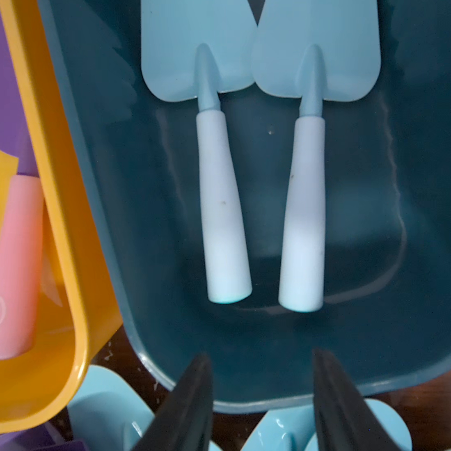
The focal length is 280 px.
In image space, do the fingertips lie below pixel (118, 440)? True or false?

False

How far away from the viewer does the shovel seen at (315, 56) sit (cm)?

15.3

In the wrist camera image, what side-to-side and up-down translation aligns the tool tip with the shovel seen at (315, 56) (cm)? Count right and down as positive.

[+3.8, -9.1]

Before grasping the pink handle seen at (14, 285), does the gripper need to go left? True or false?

True

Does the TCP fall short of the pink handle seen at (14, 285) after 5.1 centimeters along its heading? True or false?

True

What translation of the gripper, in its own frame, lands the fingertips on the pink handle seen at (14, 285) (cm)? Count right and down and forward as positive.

[-13.8, +2.2, +6.5]

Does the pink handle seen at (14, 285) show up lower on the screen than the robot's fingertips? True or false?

False

